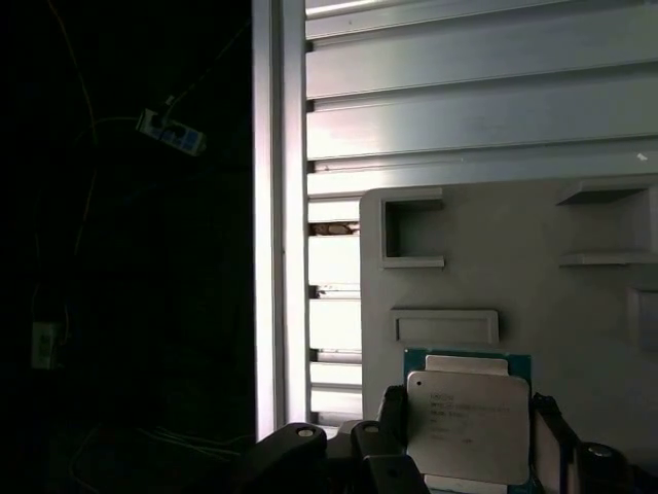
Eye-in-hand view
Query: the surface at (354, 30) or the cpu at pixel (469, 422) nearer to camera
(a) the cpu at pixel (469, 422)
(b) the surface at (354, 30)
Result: (a) the cpu at pixel (469, 422)
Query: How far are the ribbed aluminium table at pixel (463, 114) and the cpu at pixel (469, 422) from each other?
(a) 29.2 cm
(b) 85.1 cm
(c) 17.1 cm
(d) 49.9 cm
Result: (c) 17.1 cm
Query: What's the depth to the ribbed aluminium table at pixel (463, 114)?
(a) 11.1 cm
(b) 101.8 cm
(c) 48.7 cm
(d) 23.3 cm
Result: (d) 23.3 cm
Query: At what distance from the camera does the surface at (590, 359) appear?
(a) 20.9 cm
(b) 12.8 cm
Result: (a) 20.9 cm
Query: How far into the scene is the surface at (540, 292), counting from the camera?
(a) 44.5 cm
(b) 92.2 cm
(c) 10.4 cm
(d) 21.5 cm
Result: (d) 21.5 cm
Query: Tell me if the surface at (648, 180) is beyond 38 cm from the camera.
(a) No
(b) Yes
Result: (a) No
